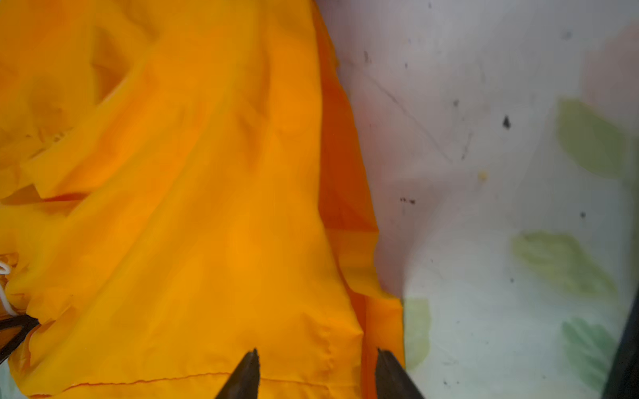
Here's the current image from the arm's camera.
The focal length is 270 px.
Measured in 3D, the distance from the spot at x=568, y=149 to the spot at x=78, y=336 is 32.8 centimeters.
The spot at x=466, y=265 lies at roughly 14.1 centimeters from the camera.
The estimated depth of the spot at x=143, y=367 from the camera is 20.1 centimeters.
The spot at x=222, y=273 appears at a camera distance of 15.6 centimeters.
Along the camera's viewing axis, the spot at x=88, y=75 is 23.2 centimeters out.
